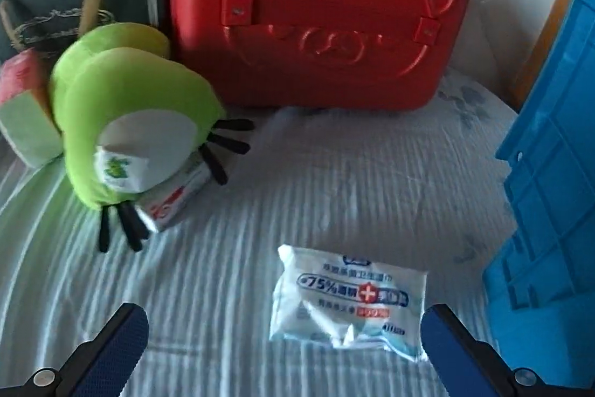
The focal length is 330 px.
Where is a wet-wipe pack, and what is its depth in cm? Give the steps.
Pixel: (348, 302)
Endpoints: (345, 349), (359, 259)
Apparent size = sqrt((359 - 345)^2 + (349 - 259)^2) = 91 px
True size: about 6.3 cm
Depth = focal length * true size / apparent size = 330 * 6.3 / 91 = 22.8 cm
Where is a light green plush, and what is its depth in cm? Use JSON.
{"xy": [129, 106], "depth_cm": 18.9}
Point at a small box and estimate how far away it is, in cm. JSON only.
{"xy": [179, 194], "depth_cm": 25.5}
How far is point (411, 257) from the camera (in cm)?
26.5
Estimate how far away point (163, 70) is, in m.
0.211
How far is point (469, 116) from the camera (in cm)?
41.6
